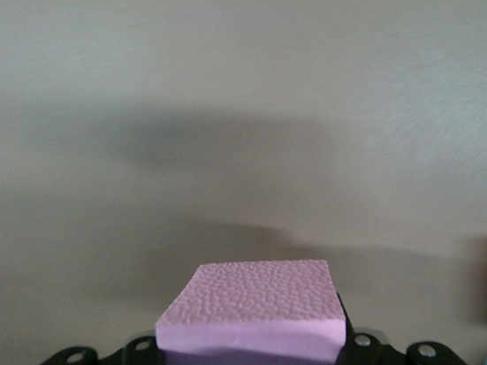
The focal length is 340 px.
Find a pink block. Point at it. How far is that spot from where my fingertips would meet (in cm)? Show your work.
Where the fingertips would meet: pixel (262, 306), depth ≈ 16.4 cm
Pink block: pixel (266, 307), depth ≈ 11.7 cm
Forward = object depth − fingertip depth = 11.7 − 16.4 = -4.7 cm
Right of the fingertips ≈ 0.4 cm
Down from the fingertips ≈ -1.6 cm
Straight-line distance = √(forward² + right² + down²) = √((-4.7)² + 0.4² + (-1.6)²) = 5.0 cm
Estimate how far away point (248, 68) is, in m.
0.20
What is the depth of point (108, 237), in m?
0.23
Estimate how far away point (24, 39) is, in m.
0.21
